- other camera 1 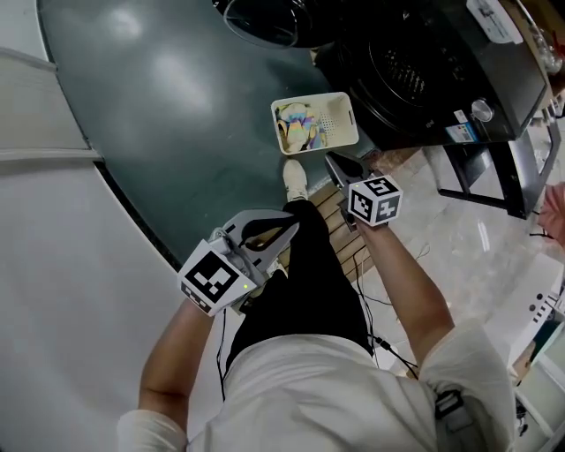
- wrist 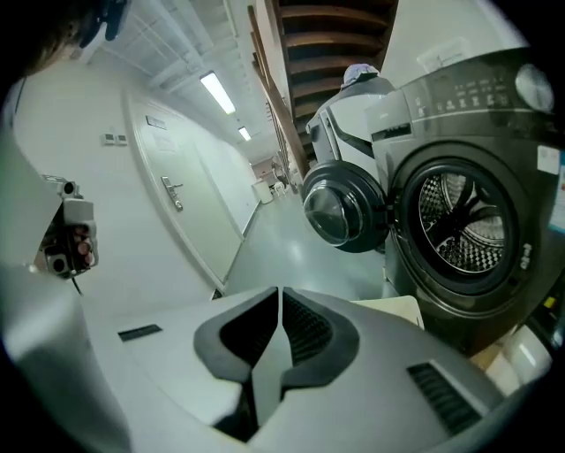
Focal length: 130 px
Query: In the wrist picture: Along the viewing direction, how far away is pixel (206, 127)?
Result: 2.07 m
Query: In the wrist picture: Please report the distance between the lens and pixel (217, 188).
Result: 1.79 m
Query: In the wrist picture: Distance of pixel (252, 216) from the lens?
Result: 3.10 m
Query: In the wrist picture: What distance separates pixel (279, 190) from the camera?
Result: 4.53 m
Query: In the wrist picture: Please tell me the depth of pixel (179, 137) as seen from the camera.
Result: 1.21 m
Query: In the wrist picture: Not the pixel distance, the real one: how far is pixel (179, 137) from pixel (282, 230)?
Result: 1.83 m
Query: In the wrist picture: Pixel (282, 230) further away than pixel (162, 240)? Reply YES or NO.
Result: YES
